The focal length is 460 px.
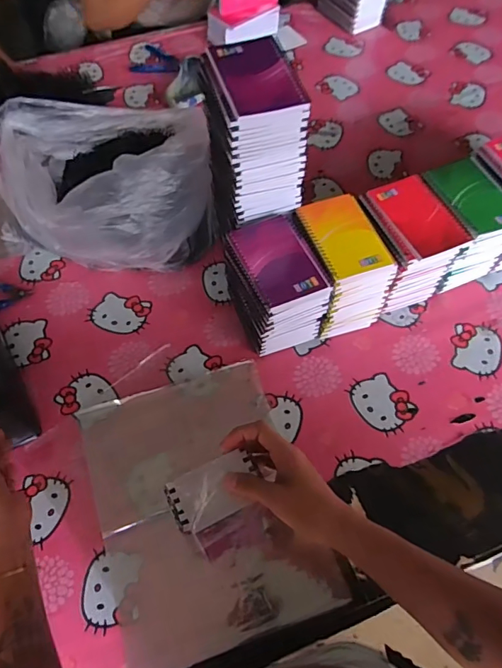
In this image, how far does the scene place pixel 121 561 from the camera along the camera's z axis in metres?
0.523

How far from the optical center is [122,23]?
1.074 metres

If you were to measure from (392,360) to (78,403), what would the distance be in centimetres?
45.3

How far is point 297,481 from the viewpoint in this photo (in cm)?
41.9

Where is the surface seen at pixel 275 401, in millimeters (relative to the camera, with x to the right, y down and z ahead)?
(33, 95, 641)

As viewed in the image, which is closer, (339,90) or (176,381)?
(176,381)

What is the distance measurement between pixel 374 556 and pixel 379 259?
360 millimetres

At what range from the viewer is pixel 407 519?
572 mm

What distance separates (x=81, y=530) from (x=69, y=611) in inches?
3.52

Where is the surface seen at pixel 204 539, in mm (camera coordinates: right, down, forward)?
(-55, 246, 534)

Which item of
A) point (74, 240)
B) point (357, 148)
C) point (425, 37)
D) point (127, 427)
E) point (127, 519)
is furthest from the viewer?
point (425, 37)

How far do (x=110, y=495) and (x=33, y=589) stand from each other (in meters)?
0.167

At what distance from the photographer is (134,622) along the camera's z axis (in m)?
0.493

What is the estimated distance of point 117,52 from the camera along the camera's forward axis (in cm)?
110.1

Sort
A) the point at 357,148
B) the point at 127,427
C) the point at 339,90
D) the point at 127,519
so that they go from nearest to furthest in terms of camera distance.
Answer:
the point at 127,519 < the point at 127,427 < the point at 357,148 < the point at 339,90

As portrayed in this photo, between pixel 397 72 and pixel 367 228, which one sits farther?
pixel 397 72

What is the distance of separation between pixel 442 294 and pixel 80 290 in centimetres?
56.9

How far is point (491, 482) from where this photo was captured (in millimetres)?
588

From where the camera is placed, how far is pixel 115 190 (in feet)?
2.036

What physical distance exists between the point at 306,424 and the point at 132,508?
0.830 ft

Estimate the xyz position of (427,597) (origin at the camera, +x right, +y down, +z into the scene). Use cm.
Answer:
(15.0, 22.6, 38.9)

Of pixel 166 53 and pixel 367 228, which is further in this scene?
pixel 166 53

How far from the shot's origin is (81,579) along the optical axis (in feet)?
1.703
